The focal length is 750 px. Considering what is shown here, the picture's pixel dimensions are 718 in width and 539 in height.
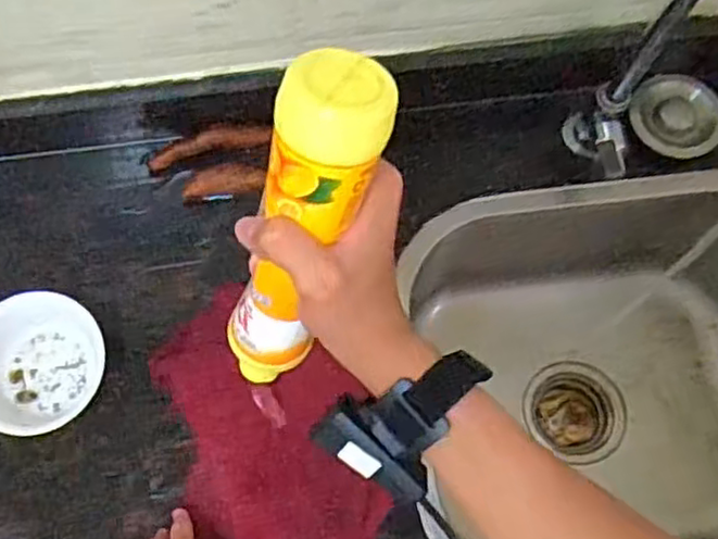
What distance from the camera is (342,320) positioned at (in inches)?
14.31

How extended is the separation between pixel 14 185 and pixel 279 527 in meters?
0.374

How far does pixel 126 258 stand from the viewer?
691 millimetres

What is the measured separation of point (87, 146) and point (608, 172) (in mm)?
457

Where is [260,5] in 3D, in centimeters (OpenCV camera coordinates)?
(-7.6, -20.1, 56.6)

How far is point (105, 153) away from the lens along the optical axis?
662 mm

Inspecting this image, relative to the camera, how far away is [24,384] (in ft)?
2.002

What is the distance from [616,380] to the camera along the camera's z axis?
85.0 centimetres

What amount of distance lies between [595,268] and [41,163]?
574mm

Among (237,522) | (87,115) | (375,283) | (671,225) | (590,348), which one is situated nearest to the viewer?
(375,283)

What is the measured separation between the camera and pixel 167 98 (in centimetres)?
65.4

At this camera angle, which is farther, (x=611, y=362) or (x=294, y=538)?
(x=611, y=362)

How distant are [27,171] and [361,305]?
0.409 metres

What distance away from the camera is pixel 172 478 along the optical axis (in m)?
0.591

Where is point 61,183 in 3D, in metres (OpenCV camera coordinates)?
(-0.268, -0.078, 0.655)

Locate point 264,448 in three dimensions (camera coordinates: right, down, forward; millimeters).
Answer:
(-77, 146, 605)

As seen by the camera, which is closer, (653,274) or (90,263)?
(90,263)

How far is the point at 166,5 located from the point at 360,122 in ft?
0.993

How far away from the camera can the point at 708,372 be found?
0.830m

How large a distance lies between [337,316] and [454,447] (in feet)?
0.303

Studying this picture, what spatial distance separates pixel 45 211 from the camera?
2.152 feet

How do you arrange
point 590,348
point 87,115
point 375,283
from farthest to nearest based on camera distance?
1. point 590,348
2. point 87,115
3. point 375,283
